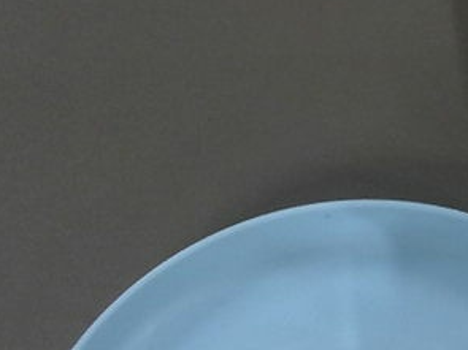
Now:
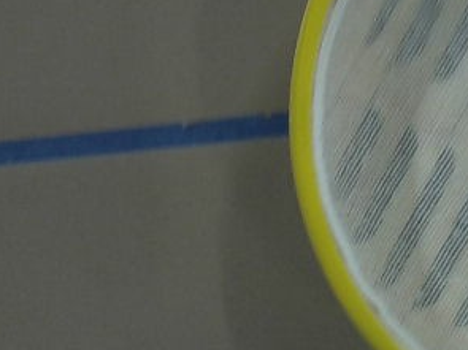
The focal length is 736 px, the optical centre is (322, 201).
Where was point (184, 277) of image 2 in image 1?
out of view
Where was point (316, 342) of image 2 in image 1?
out of view
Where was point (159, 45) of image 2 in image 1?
out of view
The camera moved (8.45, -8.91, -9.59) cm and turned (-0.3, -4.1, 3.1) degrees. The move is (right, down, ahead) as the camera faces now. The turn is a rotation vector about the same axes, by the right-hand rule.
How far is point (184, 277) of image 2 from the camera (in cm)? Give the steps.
Same point in image 1: out of view, so can't triangulate
Depth by eye ≈ 29.5 cm
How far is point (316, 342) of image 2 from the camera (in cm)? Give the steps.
Same point in image 1: out of view, so can't triangulate
Depth by eye ≈ 29.0 cm
